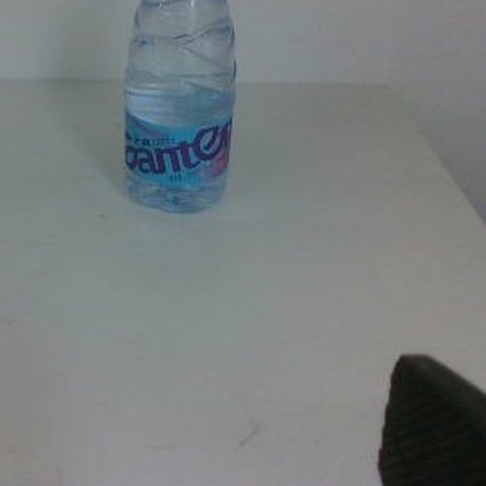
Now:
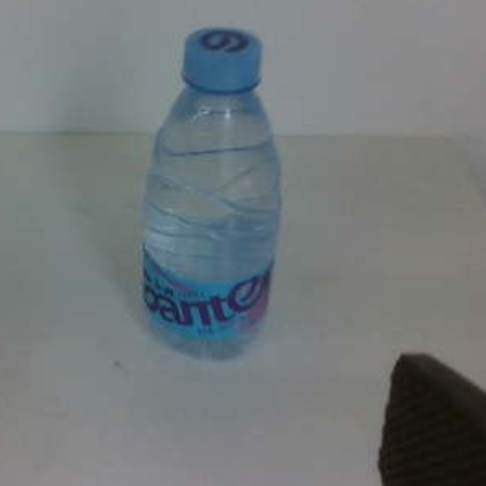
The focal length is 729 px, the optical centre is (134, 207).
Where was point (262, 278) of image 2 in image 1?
[221, 131]
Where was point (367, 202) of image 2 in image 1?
[313, 123]
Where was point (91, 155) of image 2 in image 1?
[79, 94]
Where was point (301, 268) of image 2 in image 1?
[257, 161]
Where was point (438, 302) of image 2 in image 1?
[369, 181]
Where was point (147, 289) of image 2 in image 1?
[128, 149]
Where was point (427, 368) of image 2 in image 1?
on the gripper
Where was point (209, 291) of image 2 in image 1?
[178, 136]
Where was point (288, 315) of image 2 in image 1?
[245, 188]
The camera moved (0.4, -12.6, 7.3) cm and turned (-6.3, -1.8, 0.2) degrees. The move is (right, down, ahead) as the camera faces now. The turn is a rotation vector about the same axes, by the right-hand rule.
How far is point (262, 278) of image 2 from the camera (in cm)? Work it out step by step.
Same point in image 1: (221, 131)
Lens distortion: small
Corrected for the turn = (221, 131) rotated by (6.3, 1.8, -0.2) degrees = (246, 48)
Parallax in y = 48 - 278 = -230 px
Pixels from centre = 48 - 207 = -159 px
Depth = (focal length * move down - pixels from centre * move ahead) / parallax = (729 * (-12.6) - (-159) * 7.3) / (-230) = (-9185.4 - (-1160.7)) / (-230) = -8024.7 / (-230) = 34.9 cm
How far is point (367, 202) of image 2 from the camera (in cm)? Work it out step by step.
Same point in image 1: (313, 123)
Lens distortion: small
Corrected for the turn = (313, 123) rotated by (6.3, 1.8, -0.2) degrees = (341, 39)
Parallax in y = 39 - 202 = -163 px
Pixels from centre = 39 - 207 = -168 px
Depth = (focal length * move down - pixels from centre * move ahead) / parallax = (729 * (-12.6) - (-168) * 7.3) / (-163) = (-9185.4 - (-1226.4)) / (-163) = -7959 / (-163) = 48.8 cm
